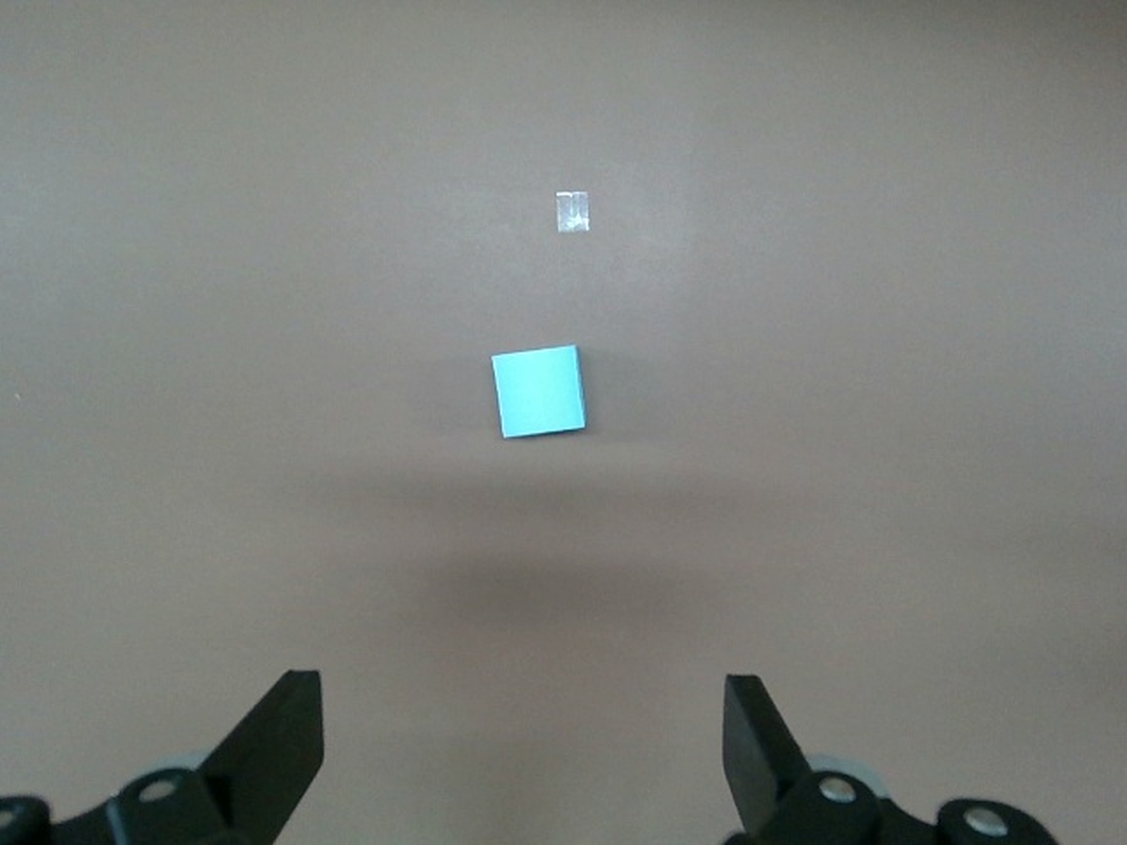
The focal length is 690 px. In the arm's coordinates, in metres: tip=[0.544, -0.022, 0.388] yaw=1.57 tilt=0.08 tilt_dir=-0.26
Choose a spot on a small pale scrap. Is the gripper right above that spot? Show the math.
Small pale scrap: pixel (571, 210)
Spot straight below the gripper: (566, 428)
Gap right in the picture ≈ 0.008 m
Gap up in the picture ≈ 0.170 m
Picture right, in the arm's axes = (cos(yaw), sin(yaw)) = (cos(1.57), sin(1.57)) = (0.001, 1.000)
Picture up, in the arm's axes = (-sin(yaw), cos(yaw)) = (-1.000, 0.001)
Move = gap right × picture right + gap up × picture up = 0.008 × (0.001, 1.000) + 0.170 × (-1.000, 0.001) = (-0.170, 0.008) m
Target = tip + move = (0.544, -0.022) + (-0.170, 0.008) = (0.374, -0.014) m
Distance to move = √((-0.170)² + 0.008²) = 0.170 m
Lined up (within 0.02 m)? 0.170 ≥ 0.02, so no
